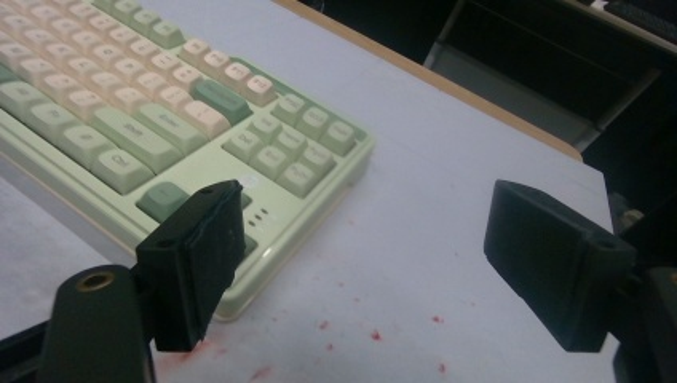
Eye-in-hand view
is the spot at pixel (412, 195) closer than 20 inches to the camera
Yep.

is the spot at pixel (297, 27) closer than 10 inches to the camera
Nope.

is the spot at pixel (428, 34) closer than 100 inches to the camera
Yep.

